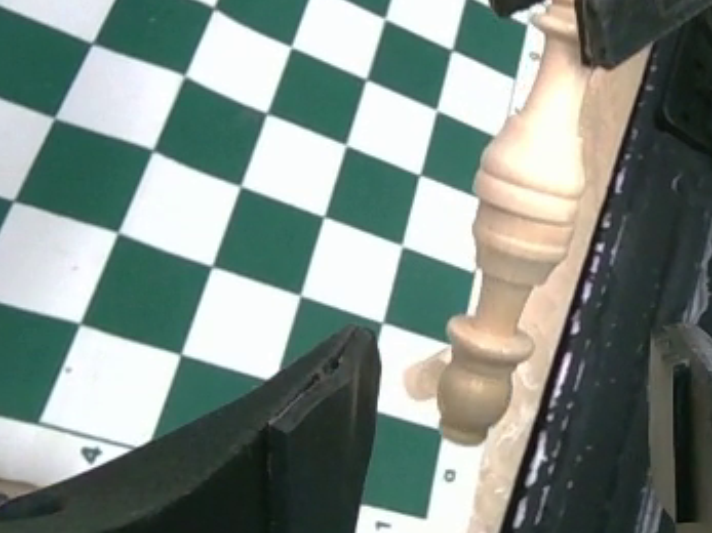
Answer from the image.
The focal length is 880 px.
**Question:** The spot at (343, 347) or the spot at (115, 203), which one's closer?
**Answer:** the spot at (343, 347)

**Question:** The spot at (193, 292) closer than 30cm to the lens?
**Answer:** nope

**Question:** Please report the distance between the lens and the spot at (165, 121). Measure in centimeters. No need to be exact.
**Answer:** 39cm

